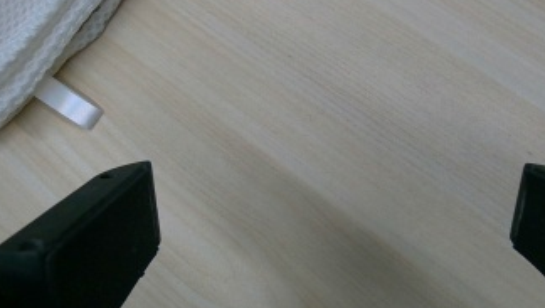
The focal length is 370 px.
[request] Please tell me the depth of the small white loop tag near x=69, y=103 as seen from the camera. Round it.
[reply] 17 cm
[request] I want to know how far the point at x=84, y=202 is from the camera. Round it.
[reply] 7 cm
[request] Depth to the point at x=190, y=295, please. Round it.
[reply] 15 cm
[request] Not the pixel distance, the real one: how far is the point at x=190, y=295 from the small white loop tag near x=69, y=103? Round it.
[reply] 10 cm
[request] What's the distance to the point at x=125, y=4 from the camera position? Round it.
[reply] 18 cm
